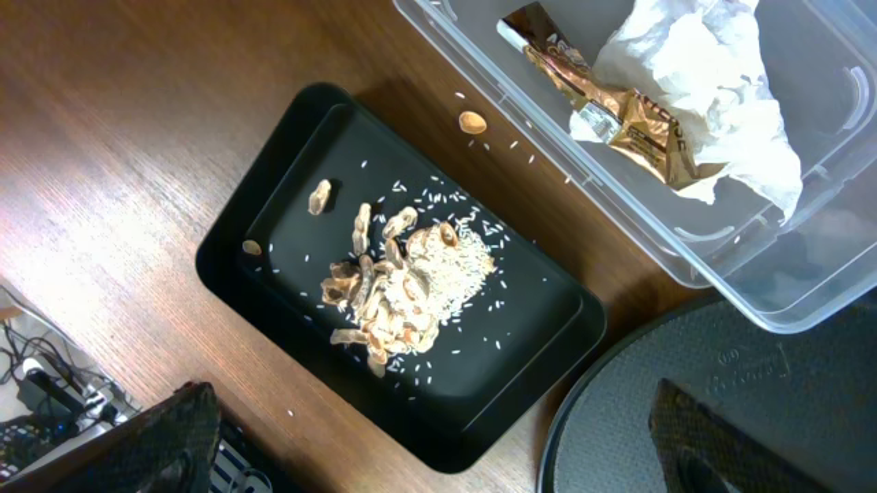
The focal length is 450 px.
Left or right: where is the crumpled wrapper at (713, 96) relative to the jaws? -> Right
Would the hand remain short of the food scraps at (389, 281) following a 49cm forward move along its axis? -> No
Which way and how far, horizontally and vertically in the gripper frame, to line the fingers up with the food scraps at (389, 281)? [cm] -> Left: 4.0cm; down: 10.9cm
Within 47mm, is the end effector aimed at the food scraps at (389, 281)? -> No
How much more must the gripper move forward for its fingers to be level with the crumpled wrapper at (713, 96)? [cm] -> 21.8cm
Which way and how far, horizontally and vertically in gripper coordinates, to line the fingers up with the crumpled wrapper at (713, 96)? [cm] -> Right: 17.1cm; up: 3.6cm
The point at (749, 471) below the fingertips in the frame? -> Yes
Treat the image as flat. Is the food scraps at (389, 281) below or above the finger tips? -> Above
